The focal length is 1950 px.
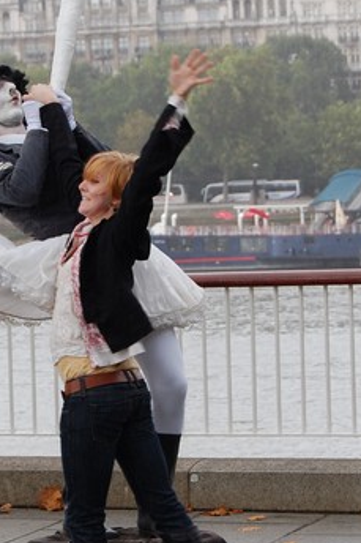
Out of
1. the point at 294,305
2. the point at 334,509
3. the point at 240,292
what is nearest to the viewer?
the point at 334,509

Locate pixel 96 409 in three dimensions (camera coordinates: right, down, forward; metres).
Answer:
(-0.21, 0.35, 4.87)

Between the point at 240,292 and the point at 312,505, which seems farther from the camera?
the point at 240,292

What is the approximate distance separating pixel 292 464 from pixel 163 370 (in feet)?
8.52

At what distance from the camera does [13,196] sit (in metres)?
5.20

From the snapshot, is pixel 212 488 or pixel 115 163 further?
pixel 212 488

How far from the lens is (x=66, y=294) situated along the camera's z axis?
16.3 feet

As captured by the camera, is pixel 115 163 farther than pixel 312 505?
No

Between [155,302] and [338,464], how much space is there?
280 centimetres

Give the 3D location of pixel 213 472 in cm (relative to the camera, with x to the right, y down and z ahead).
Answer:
(13, 80, 776)

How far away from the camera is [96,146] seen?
5.39m

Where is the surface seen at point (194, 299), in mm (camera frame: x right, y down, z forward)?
(37, 73, 5162)

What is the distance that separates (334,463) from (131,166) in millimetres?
3137

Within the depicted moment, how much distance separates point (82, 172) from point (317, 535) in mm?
2430

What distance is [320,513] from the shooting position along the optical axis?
24.9 ft

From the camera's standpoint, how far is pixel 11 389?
839 centimetres

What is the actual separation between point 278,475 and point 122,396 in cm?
286

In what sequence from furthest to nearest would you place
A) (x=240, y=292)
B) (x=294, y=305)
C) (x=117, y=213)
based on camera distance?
(x=294, y=305), (x=240, y=292), (x=117, y=213)

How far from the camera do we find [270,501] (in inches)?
303

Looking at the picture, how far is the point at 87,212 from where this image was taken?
4.90m

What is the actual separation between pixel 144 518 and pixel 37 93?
1.18m

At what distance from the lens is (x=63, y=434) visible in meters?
4.93

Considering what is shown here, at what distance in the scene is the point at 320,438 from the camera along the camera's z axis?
326 inches
